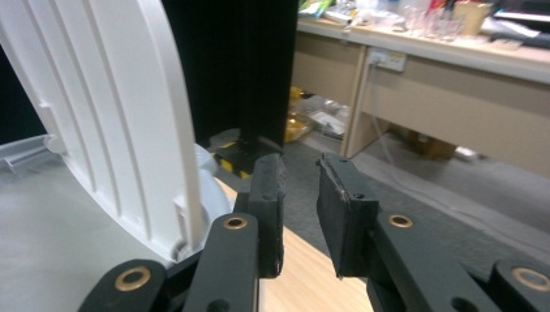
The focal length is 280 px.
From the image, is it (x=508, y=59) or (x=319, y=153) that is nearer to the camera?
(x=508, y=59)

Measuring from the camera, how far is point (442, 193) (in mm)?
1463

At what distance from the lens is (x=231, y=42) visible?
44.28 inches

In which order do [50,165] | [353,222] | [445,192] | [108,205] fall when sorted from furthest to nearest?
[445,192] > [50,165] > [108,205] > [353,222]

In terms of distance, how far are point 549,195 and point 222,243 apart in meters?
2.04

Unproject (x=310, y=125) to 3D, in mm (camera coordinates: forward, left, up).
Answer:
(1932, -245, 204)

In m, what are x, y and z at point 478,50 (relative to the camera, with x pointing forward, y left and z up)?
(1.051, -0.761, 0.394)

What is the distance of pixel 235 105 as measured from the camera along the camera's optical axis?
1.30 m

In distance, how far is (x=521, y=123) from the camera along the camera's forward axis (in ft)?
3.49

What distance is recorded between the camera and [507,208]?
1.39m

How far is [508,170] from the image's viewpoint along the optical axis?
1.65m

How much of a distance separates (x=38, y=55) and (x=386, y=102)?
1439 millimetres

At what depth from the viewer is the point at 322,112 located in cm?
202.3

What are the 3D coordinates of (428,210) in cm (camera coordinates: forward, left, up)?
(136.1, -74.0, -26.5)

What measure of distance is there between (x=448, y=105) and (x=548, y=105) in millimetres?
306

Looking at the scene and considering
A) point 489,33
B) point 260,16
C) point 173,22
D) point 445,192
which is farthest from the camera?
point 445,192

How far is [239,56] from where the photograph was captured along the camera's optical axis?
1162 mm

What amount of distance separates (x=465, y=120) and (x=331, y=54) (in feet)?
2.31

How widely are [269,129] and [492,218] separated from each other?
1.15 m

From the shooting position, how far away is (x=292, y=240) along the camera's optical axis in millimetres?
435

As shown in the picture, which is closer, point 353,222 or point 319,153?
point 353,222

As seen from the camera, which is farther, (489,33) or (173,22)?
(489,33)

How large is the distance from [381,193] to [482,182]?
61.7 centimetres
